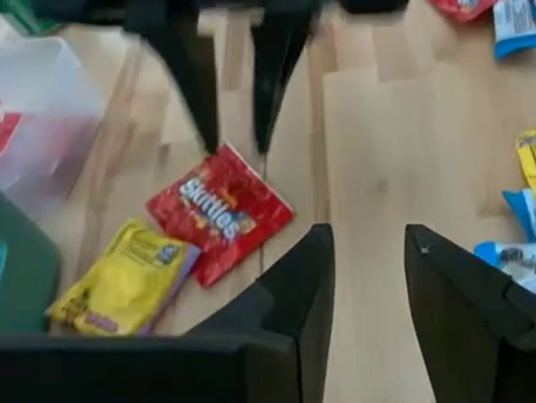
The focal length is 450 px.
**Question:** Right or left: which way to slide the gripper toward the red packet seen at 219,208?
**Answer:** left

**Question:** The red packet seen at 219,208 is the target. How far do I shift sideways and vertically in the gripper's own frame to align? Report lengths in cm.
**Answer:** left 8.3 cm, down 7.1 cm

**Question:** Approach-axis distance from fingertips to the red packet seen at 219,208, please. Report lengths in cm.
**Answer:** 16.9 cm

